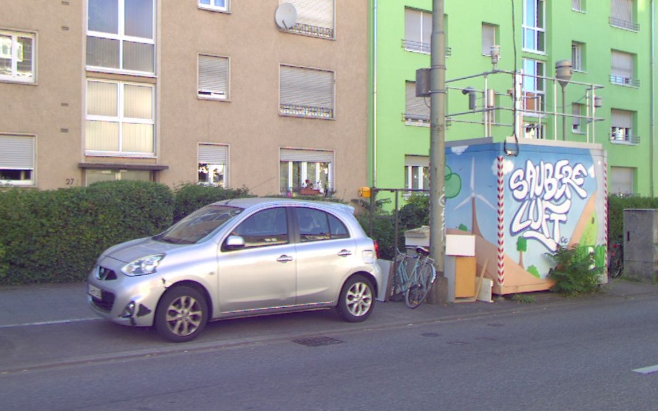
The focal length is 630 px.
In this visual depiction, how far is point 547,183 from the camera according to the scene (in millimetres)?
11028

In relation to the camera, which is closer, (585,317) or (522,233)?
(585,317)

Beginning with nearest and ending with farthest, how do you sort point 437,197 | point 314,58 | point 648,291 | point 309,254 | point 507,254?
1. point 309,254
2. point 437,197
3. point 507,254
4. point 648,291
5. point 314,58

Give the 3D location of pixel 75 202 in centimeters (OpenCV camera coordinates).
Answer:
(-421, -4, 1007)

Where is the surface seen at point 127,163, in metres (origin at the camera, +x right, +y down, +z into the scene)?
(-6.06, -1.21, 18.44)

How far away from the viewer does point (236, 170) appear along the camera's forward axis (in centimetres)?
2034

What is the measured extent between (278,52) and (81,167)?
7.71 m

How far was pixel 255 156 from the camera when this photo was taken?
20.8 metres

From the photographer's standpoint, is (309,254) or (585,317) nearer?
(309,254)

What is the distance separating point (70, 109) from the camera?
1709 cm

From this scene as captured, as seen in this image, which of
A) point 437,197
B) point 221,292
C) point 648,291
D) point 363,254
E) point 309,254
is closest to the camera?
point 221,292

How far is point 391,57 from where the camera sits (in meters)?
24.0

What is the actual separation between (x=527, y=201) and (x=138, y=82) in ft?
44.5

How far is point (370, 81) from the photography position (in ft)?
76.6

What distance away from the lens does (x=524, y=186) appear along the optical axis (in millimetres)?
10675

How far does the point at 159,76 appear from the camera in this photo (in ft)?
61.3

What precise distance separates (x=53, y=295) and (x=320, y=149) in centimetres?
1461

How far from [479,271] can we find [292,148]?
40.6 ft

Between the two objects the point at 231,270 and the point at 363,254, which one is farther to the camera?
the point at 363,254

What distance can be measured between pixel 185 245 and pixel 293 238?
142 centimetres

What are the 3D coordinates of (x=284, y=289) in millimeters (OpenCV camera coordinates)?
(-546, 957, 7504)

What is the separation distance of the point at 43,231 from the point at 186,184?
7272 mm

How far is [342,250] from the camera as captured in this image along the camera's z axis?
812cm
